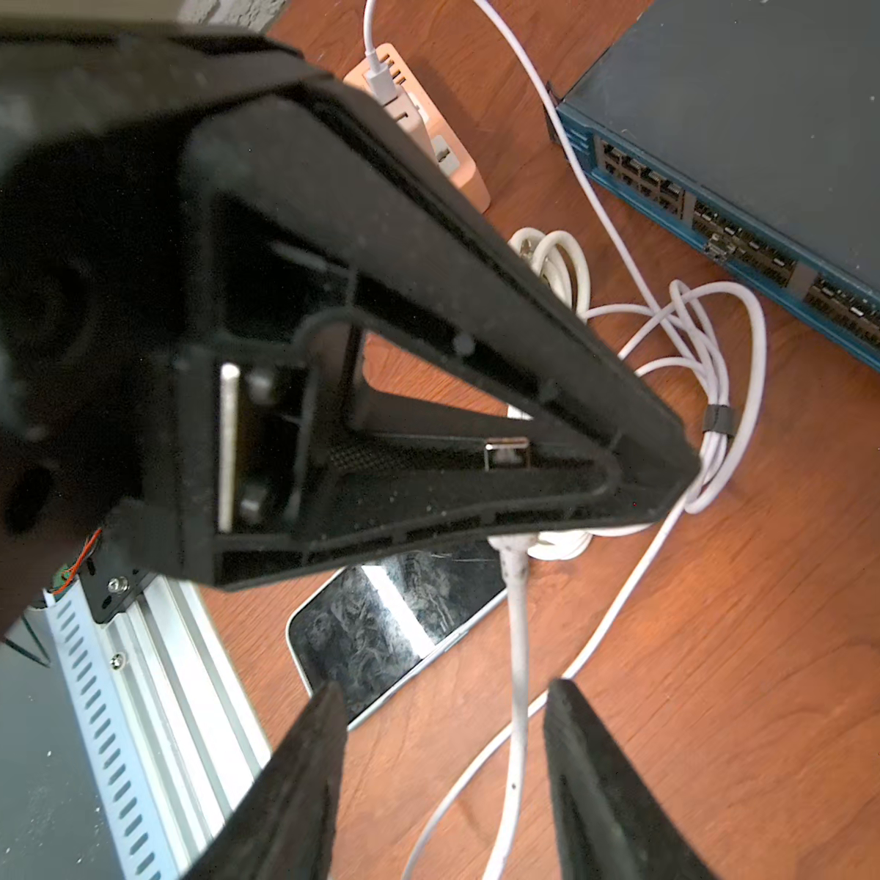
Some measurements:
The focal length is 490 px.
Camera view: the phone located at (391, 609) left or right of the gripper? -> Relative to my fingers, the phone located at (391, 609) is on my left.
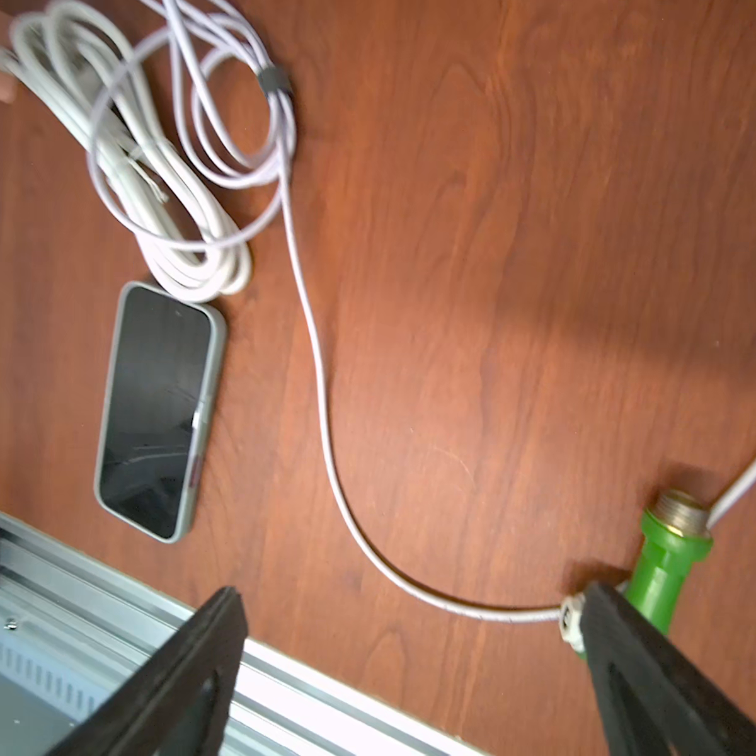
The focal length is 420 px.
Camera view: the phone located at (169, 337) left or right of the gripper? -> Relative to my fingers, the phone located at (169, 337) is on my left.
